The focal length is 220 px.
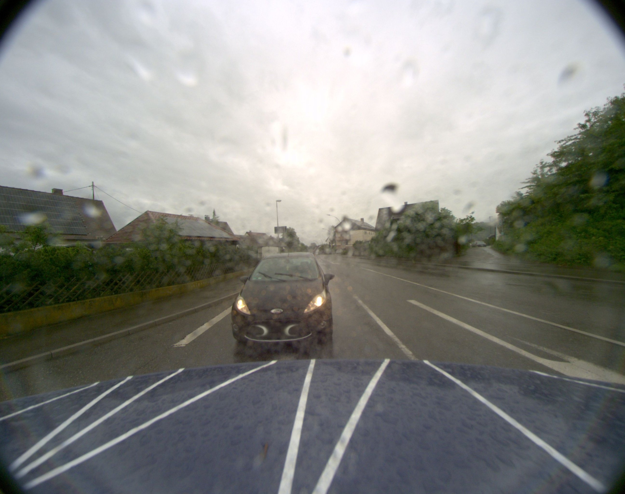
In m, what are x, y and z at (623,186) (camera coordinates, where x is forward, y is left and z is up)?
(11.44, -16.15, 3.26)

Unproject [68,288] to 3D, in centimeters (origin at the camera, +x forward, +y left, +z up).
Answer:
(521, 581, -93)

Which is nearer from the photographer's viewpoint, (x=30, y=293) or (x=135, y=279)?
(x=30, y=293)

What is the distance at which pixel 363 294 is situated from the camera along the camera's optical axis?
7.68 meters

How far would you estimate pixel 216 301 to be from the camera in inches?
281

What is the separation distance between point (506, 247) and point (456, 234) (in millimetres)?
4425

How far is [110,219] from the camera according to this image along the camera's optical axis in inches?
982

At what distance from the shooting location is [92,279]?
19.1ft

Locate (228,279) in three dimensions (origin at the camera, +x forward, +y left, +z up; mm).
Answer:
(11042, 4268, -1524)

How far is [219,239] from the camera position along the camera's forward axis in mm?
18781

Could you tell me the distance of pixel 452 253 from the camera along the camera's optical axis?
20.7m

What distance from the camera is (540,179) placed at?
17136 mm

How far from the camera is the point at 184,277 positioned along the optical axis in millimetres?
8473

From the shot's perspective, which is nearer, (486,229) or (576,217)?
(576,217)

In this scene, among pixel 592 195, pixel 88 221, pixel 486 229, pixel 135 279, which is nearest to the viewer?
pixel 135 279

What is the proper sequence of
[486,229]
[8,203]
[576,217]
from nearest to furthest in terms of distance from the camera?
[576,217] < [8,203] < [486,229]

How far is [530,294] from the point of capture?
702 cm

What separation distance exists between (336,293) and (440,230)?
16050 mm

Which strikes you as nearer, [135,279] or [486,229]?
[135,279]

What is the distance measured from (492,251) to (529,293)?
1952cm

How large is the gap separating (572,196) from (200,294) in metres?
20.3

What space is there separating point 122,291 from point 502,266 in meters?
18.1

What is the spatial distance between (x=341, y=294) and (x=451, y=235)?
19556 millimetres
